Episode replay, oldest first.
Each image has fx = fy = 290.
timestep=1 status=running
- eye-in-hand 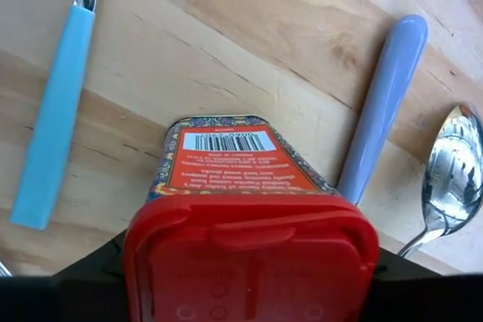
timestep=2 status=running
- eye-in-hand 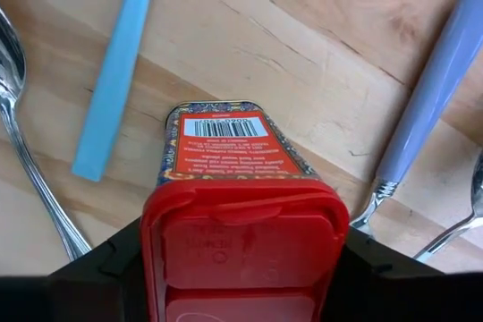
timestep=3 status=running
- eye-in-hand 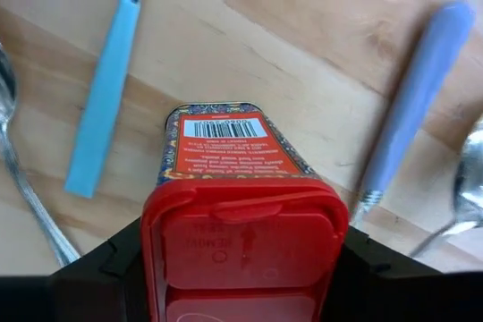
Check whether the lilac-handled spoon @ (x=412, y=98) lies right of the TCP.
yes

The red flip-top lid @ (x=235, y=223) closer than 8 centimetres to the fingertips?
yes

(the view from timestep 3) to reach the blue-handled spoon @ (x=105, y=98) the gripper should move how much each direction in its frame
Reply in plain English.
5.2 centimetres left, 3.9 centimetres up and 3.1 centimetres forward to get there.

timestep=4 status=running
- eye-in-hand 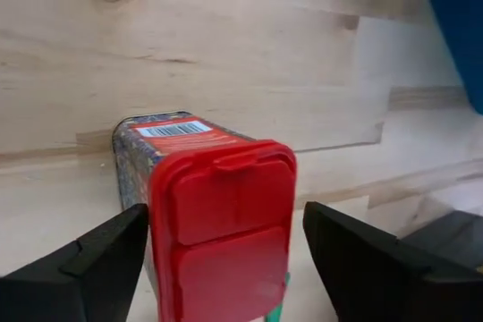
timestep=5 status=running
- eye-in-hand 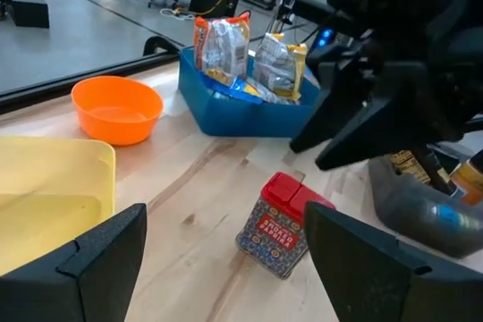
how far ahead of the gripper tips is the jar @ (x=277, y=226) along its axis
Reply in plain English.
About 13.4 centimetres along the axis.

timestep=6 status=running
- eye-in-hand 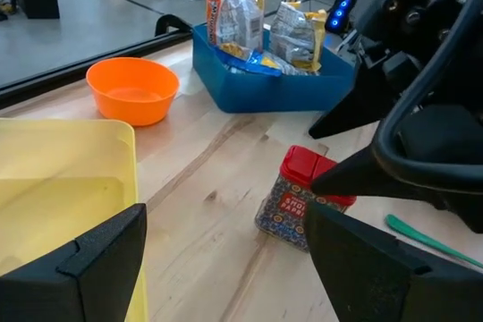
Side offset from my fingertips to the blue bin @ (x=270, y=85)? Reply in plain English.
9.1 centimetres right, more or less.

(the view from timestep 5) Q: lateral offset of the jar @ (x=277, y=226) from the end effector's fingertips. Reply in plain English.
About 6.0 centimetres right, I think.

